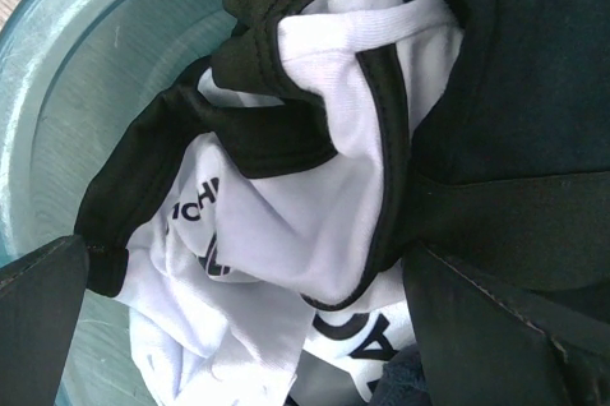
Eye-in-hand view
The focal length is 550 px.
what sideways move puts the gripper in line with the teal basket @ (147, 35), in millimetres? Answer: 35 left
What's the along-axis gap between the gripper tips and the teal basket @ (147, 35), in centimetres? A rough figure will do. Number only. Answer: 9
